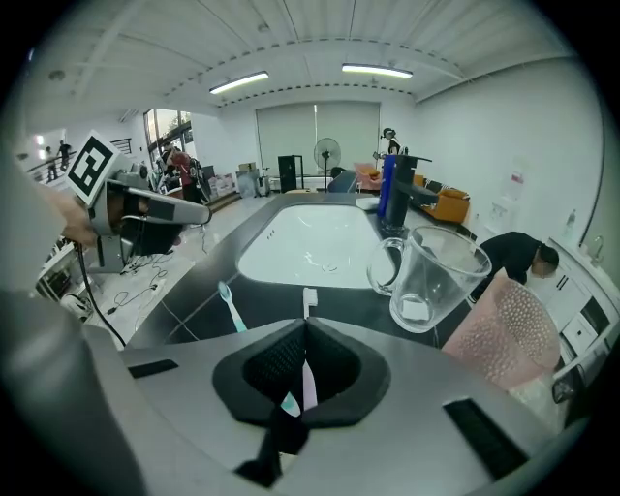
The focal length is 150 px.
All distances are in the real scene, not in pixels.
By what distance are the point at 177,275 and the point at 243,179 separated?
3.388 meters

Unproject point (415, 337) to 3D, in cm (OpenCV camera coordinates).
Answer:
(11.9, 10.3, 12.6)

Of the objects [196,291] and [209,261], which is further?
[209,261]

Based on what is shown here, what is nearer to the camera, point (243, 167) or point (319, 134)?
point (319, 134)

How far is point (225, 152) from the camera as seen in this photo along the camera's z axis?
3829 millimetres

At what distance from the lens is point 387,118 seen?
9.173 feet

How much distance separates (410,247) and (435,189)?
3707 millimetres

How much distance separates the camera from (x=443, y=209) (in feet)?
6.020

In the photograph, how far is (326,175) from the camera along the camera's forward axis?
379.6cm

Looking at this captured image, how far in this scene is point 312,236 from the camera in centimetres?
35.6

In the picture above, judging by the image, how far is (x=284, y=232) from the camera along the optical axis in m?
0.378

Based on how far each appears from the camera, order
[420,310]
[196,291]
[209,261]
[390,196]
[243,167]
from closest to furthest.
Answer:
1. [420,310]
2. [196,291]
3. [209,261]
4. [390,196]
5. [243,167]

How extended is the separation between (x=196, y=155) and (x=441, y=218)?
698.3cm

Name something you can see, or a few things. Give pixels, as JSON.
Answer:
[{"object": "glass mug", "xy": [438, 282]}]

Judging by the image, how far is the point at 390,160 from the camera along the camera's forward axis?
1.103 ft

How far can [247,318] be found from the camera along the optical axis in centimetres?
16.0

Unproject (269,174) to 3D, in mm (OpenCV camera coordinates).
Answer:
(-1192, -2177, 4159)

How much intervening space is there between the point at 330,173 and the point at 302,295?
13.682 feet
